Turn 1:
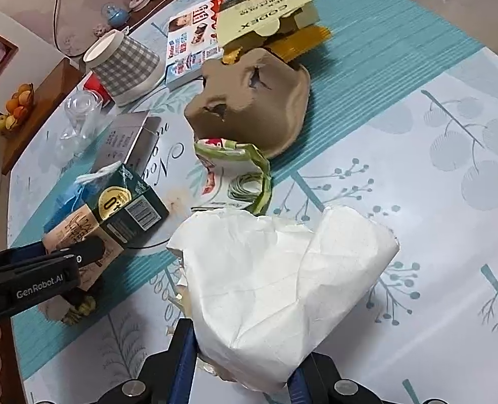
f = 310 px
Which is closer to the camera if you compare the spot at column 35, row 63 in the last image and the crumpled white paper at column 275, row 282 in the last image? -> the crumpled white paper at column 275, row 282 in the last image
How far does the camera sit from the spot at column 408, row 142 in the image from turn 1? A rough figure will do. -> 18 cm
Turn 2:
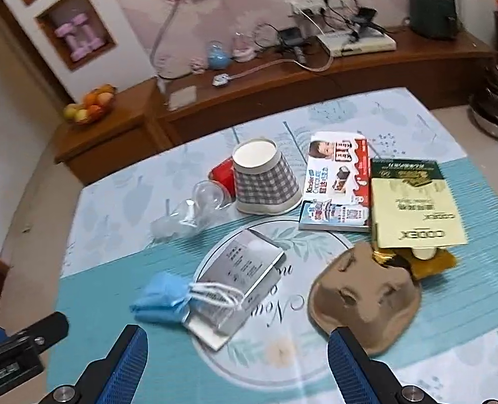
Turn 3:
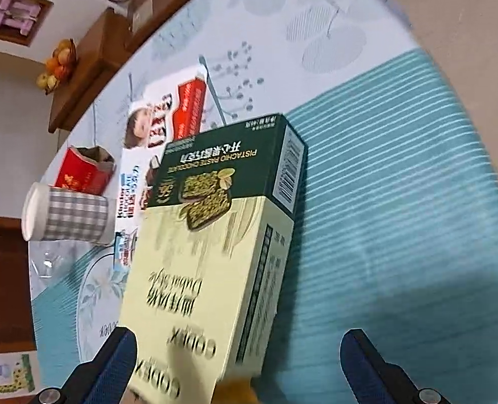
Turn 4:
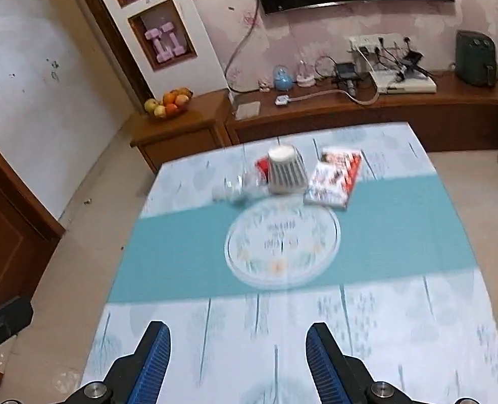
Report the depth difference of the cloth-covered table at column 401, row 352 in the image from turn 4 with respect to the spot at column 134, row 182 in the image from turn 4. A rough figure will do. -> -213 cm
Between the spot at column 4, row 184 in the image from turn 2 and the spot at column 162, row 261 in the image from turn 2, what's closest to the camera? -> the spot at column 162, row 261 in the image from turn 2
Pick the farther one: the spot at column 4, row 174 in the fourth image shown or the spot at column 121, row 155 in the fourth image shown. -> the spot at column 121, row 155 in the fourth image shown
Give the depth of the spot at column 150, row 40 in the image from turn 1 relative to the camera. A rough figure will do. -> 38 cm
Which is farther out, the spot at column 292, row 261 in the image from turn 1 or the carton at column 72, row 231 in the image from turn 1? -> the carton at column 72, row 231 in the image from turn 1
